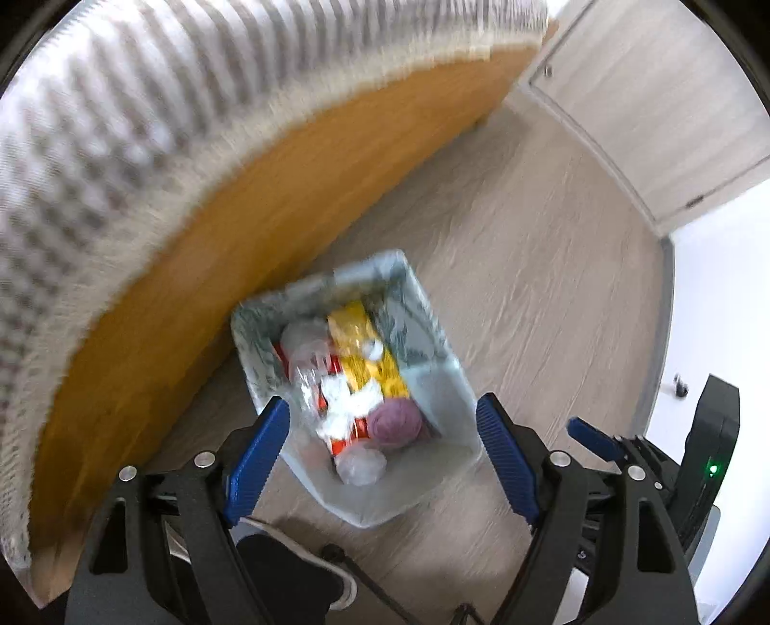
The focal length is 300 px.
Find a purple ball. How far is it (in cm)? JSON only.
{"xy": [394, 420], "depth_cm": 37.9}
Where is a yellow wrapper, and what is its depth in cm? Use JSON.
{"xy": [353, 329], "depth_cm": 40.7}
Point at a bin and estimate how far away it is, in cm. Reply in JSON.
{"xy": [436, 379], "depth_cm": 33.3}
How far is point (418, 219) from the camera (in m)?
0.525
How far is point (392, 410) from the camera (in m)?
0.386
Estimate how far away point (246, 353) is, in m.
0.260
